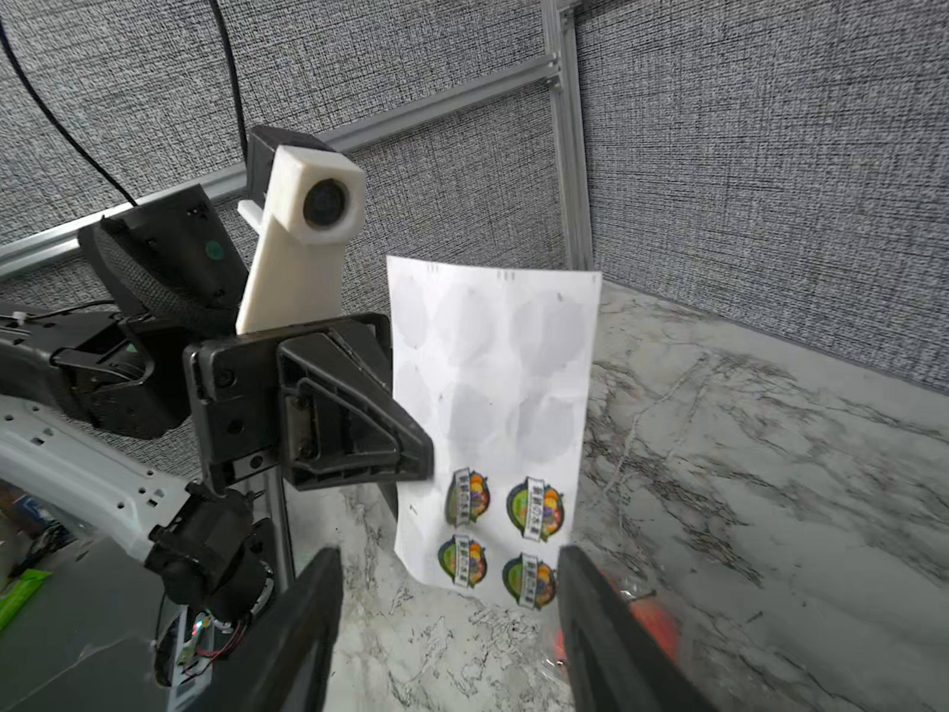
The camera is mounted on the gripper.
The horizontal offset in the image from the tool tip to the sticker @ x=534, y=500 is 1.0 in right.
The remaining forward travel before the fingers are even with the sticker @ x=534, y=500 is 1.3 in.
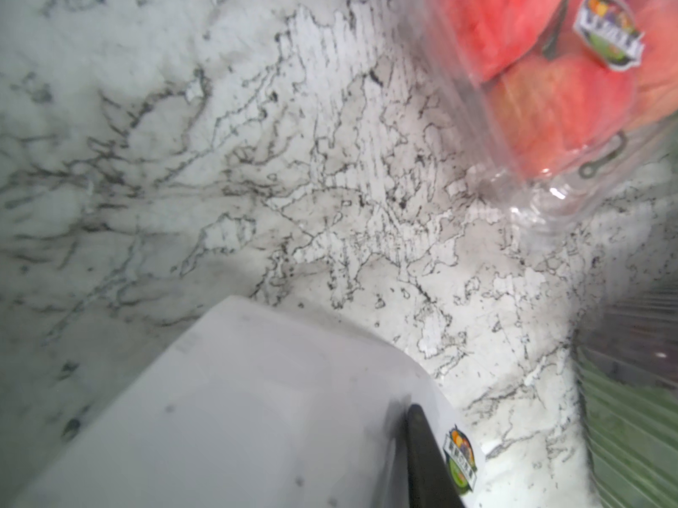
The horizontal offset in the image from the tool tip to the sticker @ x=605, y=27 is 2.4 in right.
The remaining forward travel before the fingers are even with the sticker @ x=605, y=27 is 1.4 in.
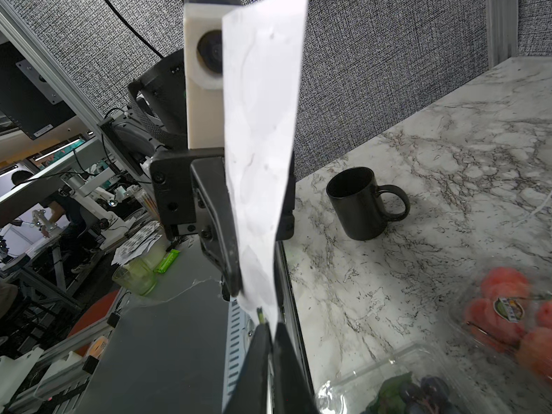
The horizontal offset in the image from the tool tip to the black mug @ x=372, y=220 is 6.9 in right.
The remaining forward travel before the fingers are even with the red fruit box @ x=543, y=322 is 3.5 in.
